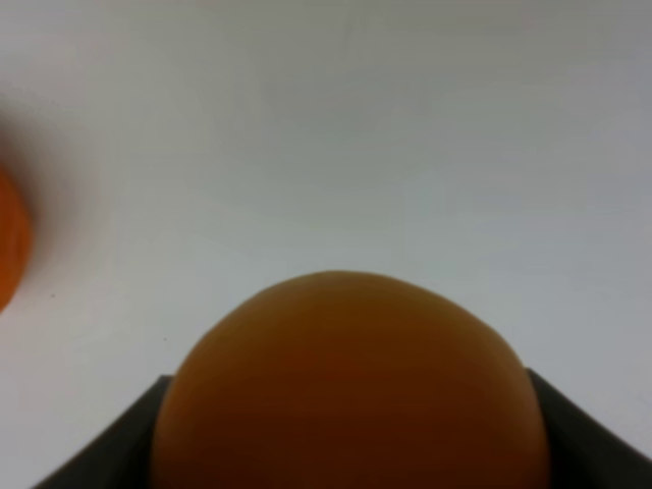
- Guess how far the spot at column 297, row 252 is from the lens.
(1) 11.4 cm (2) 25.1 cm (3) 2.4 cm (4) 5.2 cm
- (2) 25.1 cm
- The spot at column 86, row 279 or the spot at column 33, row 471, which one's closer?
(1) the spot at column 86, row 279 (2) the spot at column 33, row 471
- (2) the spot at column 33, row 471
- Compute the norm of the vector from the spot at column 278, row 110 to the spot at column 267, row 230.
(1) 4.8 cm (2) 1.6 cm (3) 8.2 cm (4) 2.8 cm
- (1) 4.8 cm
- How much distance separates the camera from the spot at column 267, row 230?
(1) 24.7 cm (2) 46.7 cm (3) 88.3 cm
- (1) 24.7 cm
- depth of the spot at column 324, row 271
(1) 25.4 cm (2) 12.9 cm
- (1) 25.4 cm
- From the camera, how far is the spot at column 278, row 110?
(1) 11.8 cm (2) 23.5 cm (3) 5.9 cm
- (2) 23.5 cm
- How far into the scene is the spot at column 119, row 151, counting from the camera?
(1) 47.2 cm (2) 33.1 cm (3) 23.2 cm (4) 67.2 cm
- (3) 23.2 cm
